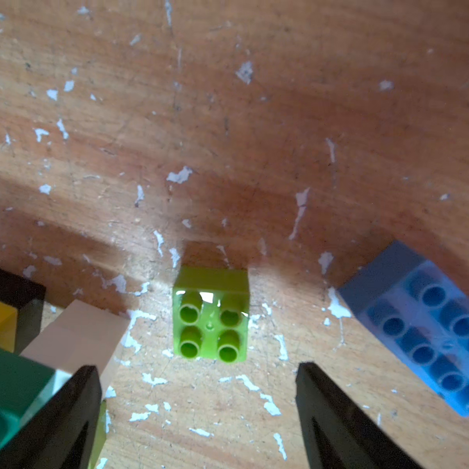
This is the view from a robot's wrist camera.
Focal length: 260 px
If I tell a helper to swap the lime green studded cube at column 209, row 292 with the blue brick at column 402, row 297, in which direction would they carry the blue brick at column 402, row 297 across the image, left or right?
Left.

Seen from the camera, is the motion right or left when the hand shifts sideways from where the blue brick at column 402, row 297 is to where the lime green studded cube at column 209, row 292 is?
Left.

